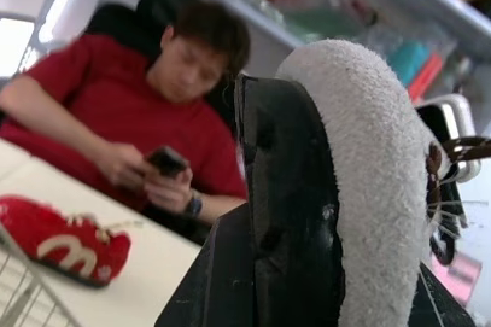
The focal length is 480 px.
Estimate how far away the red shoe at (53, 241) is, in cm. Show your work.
Actual size ≈ 5.8 cm
Opposite edges: (43, 265), (65, 216)
Size in the image = sqrt((65 - 43)^2 + (265 - 216)^2) = 54 px
Distance = focal length * actual size / size in the image = 480 * 5.8 / 54 = 51.6 cm
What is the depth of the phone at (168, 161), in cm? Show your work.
Actual size ≈ 6.3 cm
Opposite edges: (157, 150), (179, 172)
Size in the image = sqrt((179 - 157)^2 + (172 - 150)^2) = 31 px
Distance = focal length * actual size / size in the image = 480 * 6.3 / 31 = 97.5 cm
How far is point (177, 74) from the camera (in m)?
1.122
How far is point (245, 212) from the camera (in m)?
0.084
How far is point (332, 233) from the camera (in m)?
0.061
